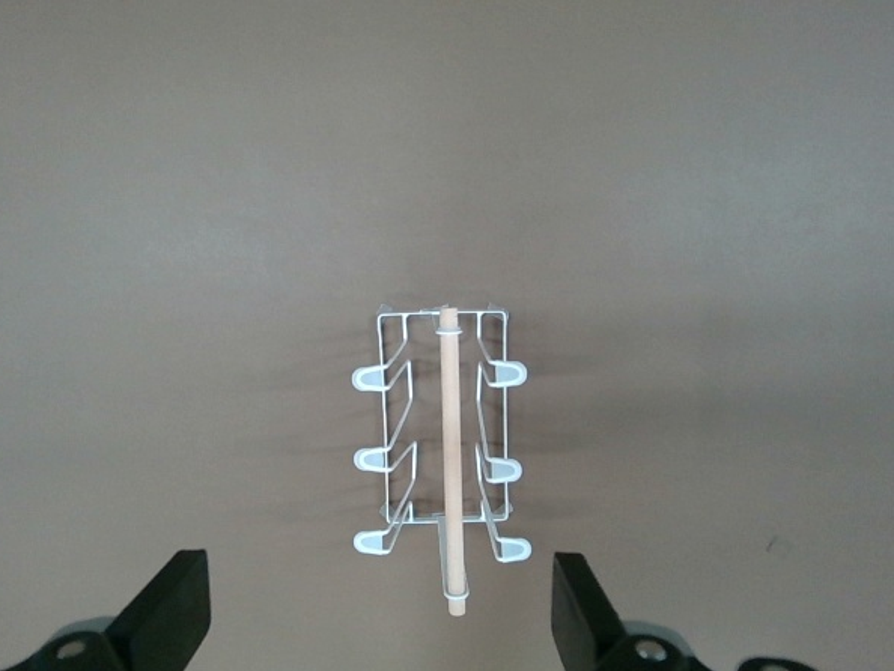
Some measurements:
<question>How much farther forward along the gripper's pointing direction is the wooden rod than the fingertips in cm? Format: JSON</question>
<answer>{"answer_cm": 27.9}</answer>
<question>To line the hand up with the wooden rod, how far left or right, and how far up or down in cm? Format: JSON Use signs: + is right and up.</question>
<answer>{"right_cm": 3.5, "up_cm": 7.7}</answer>
